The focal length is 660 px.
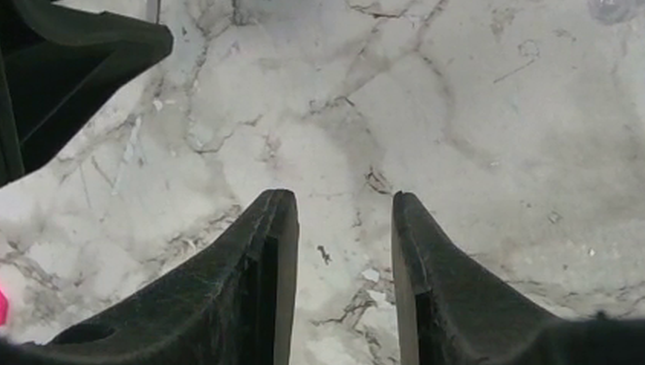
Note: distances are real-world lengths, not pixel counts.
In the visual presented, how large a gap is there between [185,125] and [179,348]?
0.29 m

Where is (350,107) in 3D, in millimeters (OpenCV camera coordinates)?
(12, -32, 278)

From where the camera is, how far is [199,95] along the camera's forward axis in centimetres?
34.0

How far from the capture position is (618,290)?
0.22m

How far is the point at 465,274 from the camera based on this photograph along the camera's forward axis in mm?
95

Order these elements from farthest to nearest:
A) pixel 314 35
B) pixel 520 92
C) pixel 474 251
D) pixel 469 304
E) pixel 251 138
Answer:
pixel 251 138
pixel 314 35
pixel 474 251
pixel 520 92
pixel 469 304

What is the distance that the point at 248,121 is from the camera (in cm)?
32.0

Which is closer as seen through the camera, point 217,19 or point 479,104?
point 479,104

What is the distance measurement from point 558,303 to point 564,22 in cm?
9.8

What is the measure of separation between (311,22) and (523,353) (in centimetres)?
25.8

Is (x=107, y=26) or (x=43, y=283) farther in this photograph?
(x=43, y=283)

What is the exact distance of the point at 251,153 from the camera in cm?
32.2

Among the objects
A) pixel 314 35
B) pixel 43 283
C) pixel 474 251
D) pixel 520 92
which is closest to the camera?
pixel 520 92

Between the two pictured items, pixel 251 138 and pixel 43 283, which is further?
pixel 43 283

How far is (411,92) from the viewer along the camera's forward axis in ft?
0.84

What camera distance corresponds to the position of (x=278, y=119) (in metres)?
0.31

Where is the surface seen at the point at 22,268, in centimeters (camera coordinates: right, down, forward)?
(-21.7, 6.1, 50.2)

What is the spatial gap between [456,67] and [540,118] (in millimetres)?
37

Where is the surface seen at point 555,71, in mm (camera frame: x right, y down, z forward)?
(79, -38, 218)

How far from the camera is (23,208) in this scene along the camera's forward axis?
19.09 inches

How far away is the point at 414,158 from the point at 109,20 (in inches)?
4.88

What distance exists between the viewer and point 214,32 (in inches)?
12.79

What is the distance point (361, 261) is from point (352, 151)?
0.05 metres
